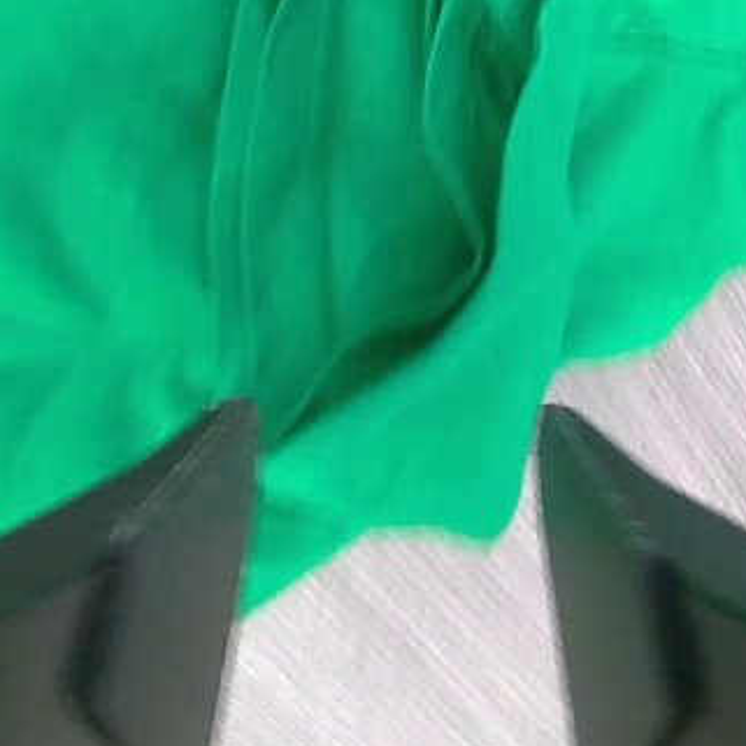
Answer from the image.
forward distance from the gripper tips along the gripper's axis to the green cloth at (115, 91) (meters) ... 0.07
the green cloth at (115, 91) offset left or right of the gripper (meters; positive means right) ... -0.06
